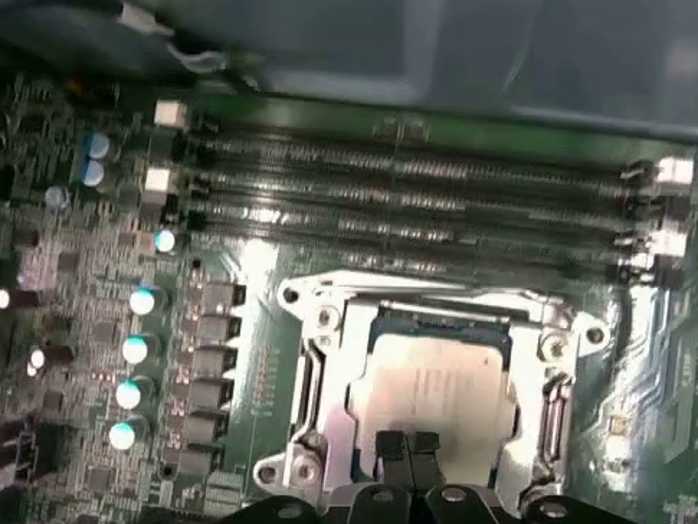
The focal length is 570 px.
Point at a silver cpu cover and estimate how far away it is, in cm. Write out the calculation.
Location: (464, 363)
Edge pixels: (296, 383), (568, 413)
Apparent span = sqrt((568 - 296)^2 + (413 - 383)^2) = 274 px
Real span ≈ 8.1 cm
Distance = focal length * real span / apparent span = 570 * 8.1 / 274 = 16.9 cm
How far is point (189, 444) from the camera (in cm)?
17.8
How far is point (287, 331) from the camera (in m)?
0.179
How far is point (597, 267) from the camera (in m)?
0.173
